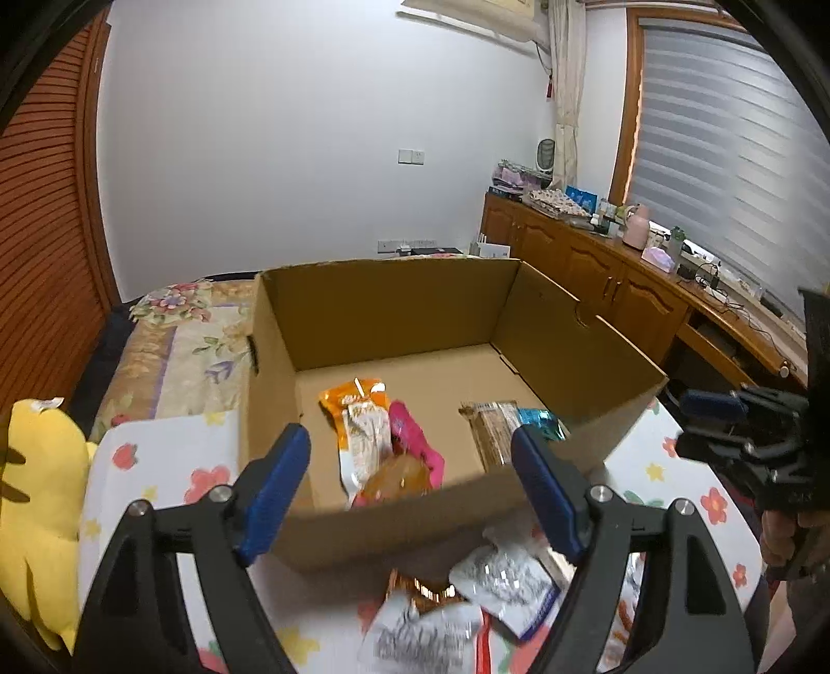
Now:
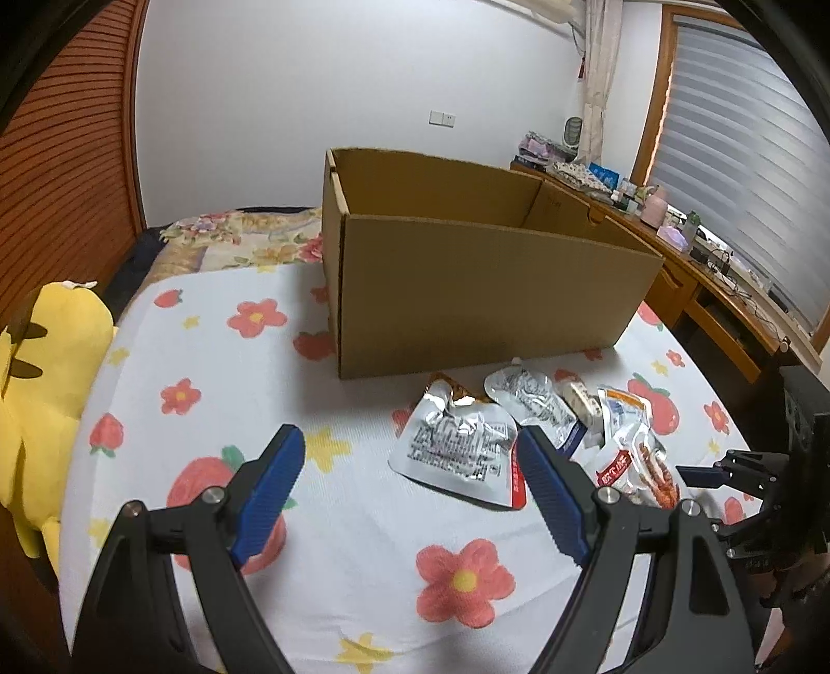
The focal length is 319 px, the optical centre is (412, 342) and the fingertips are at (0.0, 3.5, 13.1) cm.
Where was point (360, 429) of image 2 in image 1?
[328, 626]
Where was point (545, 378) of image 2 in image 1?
[519, 549]
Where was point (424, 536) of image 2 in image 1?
out of view
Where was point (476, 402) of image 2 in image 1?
[440, 602]
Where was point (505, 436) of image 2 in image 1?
[468, 633]
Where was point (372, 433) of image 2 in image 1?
[339, 629]
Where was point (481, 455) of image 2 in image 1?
[442, 655]
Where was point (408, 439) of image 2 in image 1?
[373, 642]
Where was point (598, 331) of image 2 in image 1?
[586, 460]
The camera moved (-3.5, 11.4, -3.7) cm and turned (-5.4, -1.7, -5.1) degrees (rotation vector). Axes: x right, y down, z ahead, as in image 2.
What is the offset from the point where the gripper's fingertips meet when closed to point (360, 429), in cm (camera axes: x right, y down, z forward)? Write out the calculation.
Match in image 1: (328, 626)
Lens distortion: too large to triangulate
Depth ≈ 19.8 cm
Right of the camera ≈ -3.3 cm
Down from the camera ≈ 5.6 cm
From the fingertips = (right, down, depth) - fingertips = (-3.3, 5.6, 19.8) - (0.0, 3.5, 13.1) = (-3.3, 2.1, 6.7) cm
Between the fingers? no
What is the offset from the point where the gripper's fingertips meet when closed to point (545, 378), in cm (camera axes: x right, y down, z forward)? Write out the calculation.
Match in image 1: (519, 549)
Lens distortion: too large to triangulate
Depth ≈ 24.3 cm
Right of the camera ≈ 10.9 cm
Down from the camera ≈ 2.9 cm
From the fingertips = (right, down, depth) - fingertips = (10.9, 2.9, 24.3) - (0.0, 3.5, 13.1) = (10.9, -0.6, 11.2) cm
Between the fingers? no
